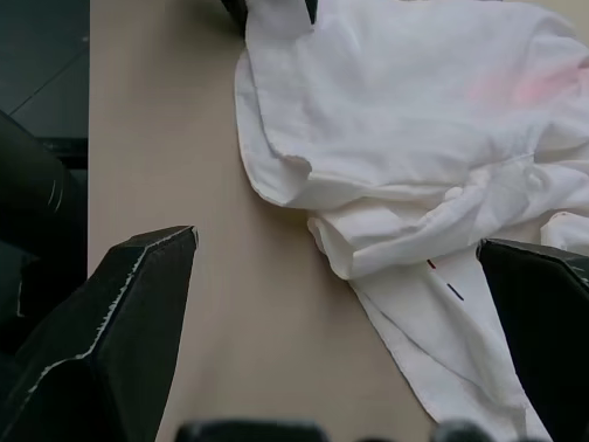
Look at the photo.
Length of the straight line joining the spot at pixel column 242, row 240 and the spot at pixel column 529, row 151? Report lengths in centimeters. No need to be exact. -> 18 cm.
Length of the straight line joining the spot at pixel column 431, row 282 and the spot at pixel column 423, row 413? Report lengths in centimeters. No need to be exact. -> 7 cm.
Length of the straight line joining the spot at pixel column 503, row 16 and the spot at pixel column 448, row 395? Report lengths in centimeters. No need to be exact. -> 31 cm.
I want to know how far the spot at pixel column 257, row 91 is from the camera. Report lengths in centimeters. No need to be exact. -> 29 cm.
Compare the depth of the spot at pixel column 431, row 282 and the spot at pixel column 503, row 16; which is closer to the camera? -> The spot at pixel column 431, row 282.
